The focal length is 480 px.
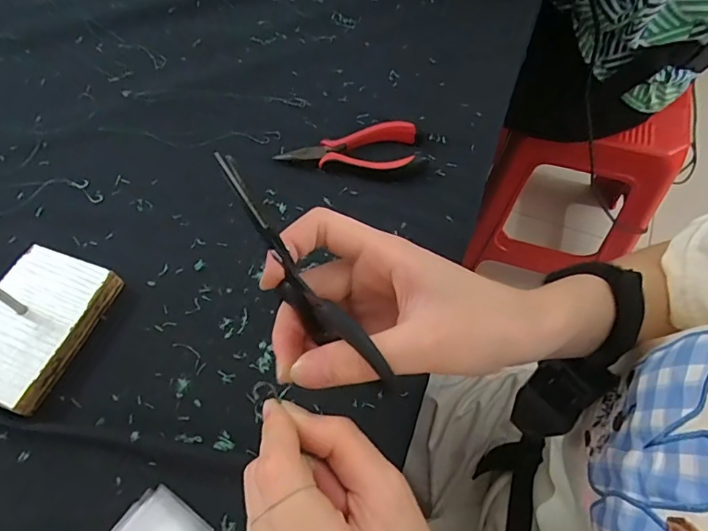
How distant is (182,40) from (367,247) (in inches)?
14.80

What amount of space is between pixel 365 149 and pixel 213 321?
17.8 centimetres

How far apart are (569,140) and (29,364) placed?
0.766 metres

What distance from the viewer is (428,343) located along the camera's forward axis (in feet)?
0.625

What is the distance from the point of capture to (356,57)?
448 mm

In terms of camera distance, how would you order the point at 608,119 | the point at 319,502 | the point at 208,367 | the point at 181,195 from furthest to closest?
the point at 608,119 → the point at 181,195 → the point at 208,367 → the point at 319,502

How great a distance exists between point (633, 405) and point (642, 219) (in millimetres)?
746

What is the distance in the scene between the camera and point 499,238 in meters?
1.021

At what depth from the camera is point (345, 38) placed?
464mm

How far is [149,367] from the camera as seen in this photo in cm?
31.5

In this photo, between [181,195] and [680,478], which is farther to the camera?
[181,195]

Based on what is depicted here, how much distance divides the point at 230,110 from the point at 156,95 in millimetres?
73

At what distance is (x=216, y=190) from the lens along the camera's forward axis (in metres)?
0.383

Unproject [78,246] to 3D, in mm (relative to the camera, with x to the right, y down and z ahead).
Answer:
(-206, -14, 362)

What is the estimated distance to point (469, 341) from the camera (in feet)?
0.641

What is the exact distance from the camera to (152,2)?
0.495 m

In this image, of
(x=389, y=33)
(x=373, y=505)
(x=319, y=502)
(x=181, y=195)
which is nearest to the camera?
(x=319, y=502)

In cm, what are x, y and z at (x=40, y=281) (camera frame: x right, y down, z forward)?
(-21.3, 1.1, 32.9)

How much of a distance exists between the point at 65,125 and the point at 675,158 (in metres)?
0.844

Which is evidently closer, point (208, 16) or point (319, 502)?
point (319, 502)

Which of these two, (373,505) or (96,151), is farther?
(96,151)

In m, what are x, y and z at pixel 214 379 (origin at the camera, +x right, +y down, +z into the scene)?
(-0.089, 0.073, 0.311)

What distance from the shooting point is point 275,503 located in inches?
6.00
